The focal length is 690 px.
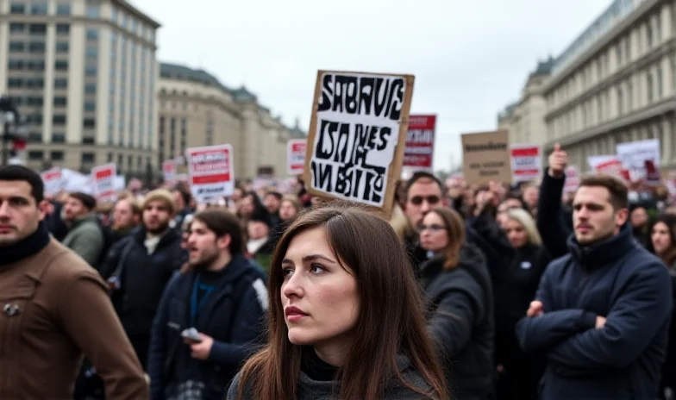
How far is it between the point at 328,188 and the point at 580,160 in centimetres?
7348

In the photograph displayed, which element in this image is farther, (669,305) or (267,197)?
(267,197)

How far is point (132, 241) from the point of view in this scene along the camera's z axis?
652 centimetres

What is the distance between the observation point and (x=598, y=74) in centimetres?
6612

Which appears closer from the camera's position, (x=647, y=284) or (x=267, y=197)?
(x=647, y=284)

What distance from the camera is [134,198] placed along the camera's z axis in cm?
910

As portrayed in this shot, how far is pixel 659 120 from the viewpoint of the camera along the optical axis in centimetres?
5044

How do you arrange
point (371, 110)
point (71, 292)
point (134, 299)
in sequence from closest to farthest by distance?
point (71, 292), point (371, 110), point (134, 299)

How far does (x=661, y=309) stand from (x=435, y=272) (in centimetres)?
133

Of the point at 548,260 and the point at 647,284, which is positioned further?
the point at 548,260

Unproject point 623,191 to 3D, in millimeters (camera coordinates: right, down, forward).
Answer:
(1713, -49, 4121)

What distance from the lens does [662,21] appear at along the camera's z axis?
160ft

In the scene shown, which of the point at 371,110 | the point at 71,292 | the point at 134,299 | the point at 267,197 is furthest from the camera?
the point at 267,197

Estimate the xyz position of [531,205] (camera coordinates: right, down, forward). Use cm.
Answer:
(304, 9, 1080)

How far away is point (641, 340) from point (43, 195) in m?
3.34

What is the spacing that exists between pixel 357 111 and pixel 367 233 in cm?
225

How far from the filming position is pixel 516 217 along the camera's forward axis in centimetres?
670

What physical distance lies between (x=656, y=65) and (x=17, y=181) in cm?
5432

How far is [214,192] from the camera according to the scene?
373 inches

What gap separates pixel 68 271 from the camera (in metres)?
3.39

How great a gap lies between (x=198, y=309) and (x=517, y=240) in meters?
3.43

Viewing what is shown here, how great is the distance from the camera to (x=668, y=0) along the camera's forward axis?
156 ft

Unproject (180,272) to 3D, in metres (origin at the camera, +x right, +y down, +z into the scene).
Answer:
(-1.10, 0.51, 4.81)
